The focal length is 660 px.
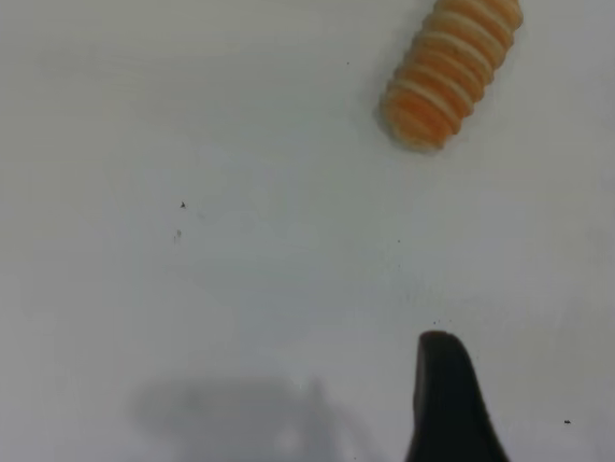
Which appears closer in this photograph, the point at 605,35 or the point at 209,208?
the point at 209,208

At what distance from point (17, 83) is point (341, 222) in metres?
0.26

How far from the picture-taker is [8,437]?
42.3 centimetres

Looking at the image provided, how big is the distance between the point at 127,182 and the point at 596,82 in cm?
36.5

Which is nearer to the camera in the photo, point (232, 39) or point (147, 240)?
point (147, 240)

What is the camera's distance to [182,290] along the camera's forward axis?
454 mm

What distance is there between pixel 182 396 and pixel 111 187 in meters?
0.15

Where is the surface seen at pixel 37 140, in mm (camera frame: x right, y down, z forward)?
(-192, -64, 475)

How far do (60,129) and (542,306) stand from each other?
36.5cm

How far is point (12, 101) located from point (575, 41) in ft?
1.41

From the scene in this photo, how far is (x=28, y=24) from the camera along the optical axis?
19.57 inches

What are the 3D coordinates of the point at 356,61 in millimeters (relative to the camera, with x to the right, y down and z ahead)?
(38, -130, 507)

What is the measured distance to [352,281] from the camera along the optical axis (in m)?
0.46

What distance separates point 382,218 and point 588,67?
208mm

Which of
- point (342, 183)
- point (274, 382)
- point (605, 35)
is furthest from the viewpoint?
point (605, 35)

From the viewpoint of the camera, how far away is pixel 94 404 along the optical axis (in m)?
0.43

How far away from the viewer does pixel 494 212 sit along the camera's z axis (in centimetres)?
48.3

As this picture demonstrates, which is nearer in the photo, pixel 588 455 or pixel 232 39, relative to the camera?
pixel 588 455

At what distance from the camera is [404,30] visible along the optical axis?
0.52m

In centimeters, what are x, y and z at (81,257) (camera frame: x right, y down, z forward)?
(-15.5, 1.8, 45.5)

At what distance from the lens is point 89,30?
0.50m

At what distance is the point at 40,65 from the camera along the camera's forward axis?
1.605ft

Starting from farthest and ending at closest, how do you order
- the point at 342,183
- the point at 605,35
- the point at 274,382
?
the point at 605,35, the point at 342,183, the point at 274,382
